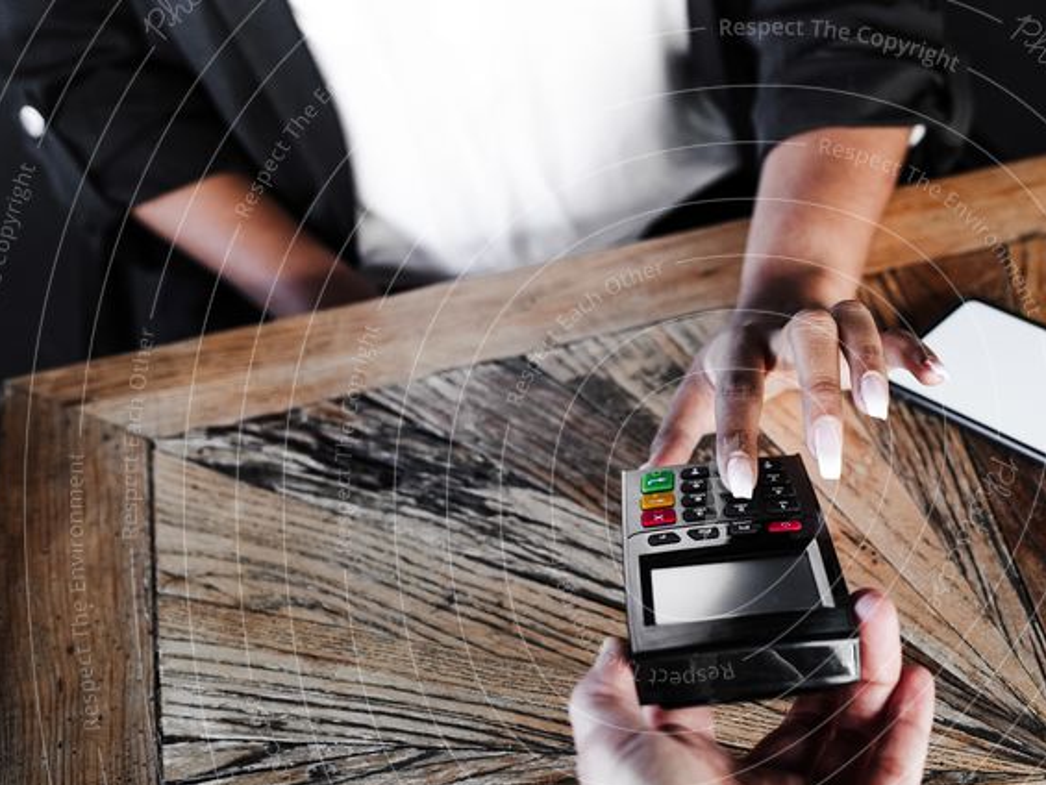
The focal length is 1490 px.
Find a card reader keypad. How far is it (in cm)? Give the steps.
Location: (717, 504)
Endpoints: (635, 506), (800, 502)
Size in pixels = √((800 - 635)² + (506 - 502)²) = 165 px
True size ≈ 6.4 cm
Distance from the camera = focal length × true size / size in pixels = 1490 × 6.4 / 165 = 57.8 cm
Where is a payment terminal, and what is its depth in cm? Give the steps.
Location: (732, 587)
Endpoints: (654, 469), (802, 691)
Size in pixels = √((802 - 654)² + (691 - 469)²) = 267 px
True size ≈ 9.7 cm
Distance from the camera = focal length × true size / size in pixels = 1490 × 9.7 / 267 = 54.1 cm
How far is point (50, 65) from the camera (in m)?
0.749
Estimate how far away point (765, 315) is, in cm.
67.9
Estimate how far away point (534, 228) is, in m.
0.823
